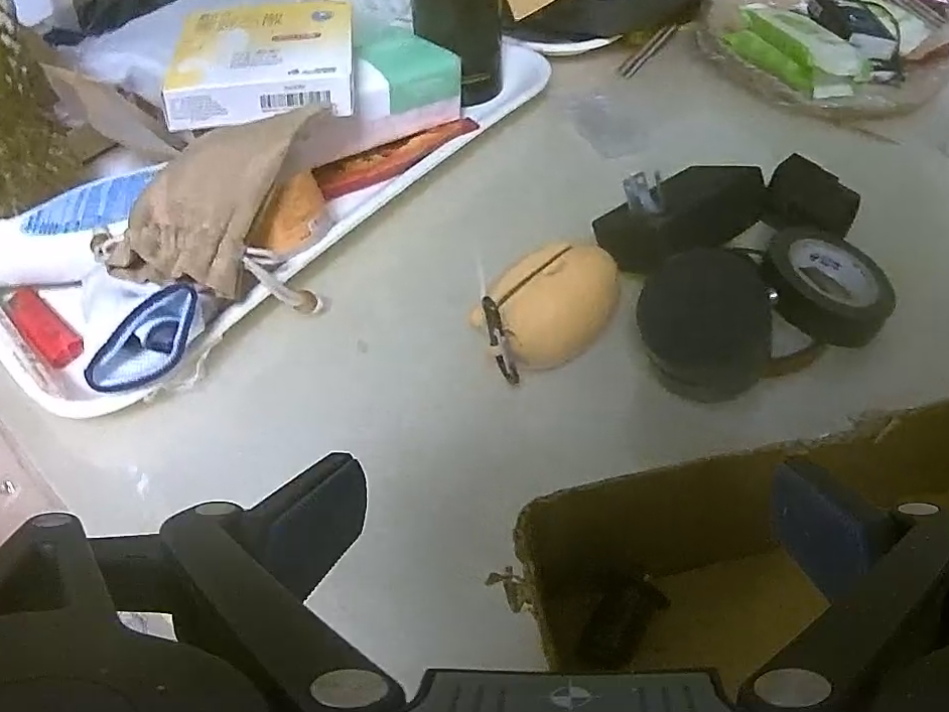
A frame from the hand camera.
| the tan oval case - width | 68 mm |
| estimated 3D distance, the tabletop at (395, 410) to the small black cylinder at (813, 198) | 248 mm |
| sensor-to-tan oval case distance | 329 mm |
